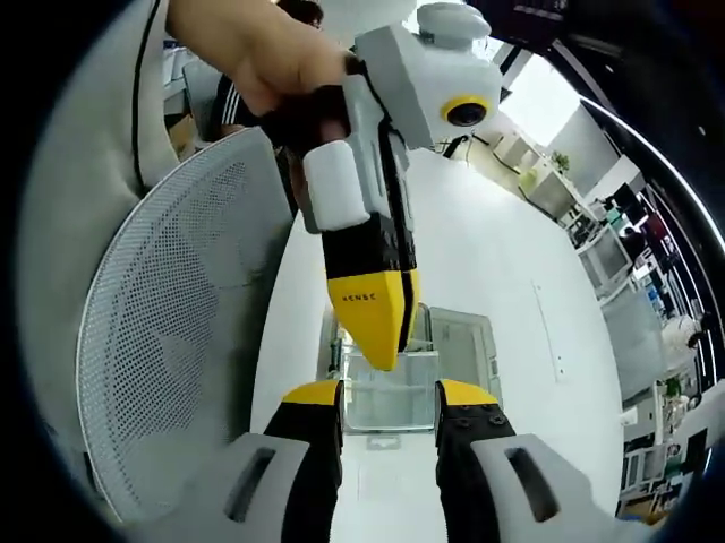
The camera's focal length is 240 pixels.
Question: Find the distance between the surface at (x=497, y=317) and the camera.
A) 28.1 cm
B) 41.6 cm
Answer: B

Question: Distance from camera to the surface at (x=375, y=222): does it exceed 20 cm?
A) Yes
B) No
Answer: B

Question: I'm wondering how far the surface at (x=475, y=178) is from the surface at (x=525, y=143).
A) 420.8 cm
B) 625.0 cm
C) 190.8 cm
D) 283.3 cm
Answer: A

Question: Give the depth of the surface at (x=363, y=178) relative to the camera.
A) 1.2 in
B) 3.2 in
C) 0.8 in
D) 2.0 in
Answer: B

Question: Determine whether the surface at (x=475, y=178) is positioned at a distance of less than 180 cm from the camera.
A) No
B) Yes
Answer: B

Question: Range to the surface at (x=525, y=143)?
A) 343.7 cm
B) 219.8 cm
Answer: A

